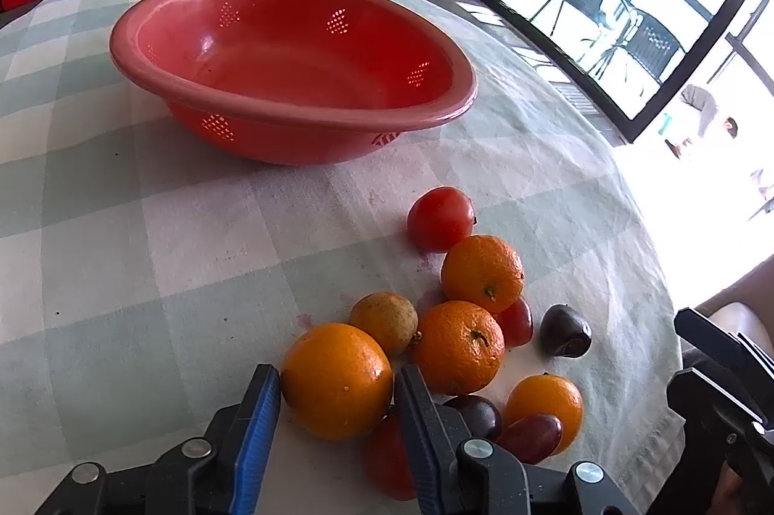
Which sits further from the lens, the cloth-covered counter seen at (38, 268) or the large round orange?
cloth-covered counter
Any idea how wide the large round orange is (mm)?
35
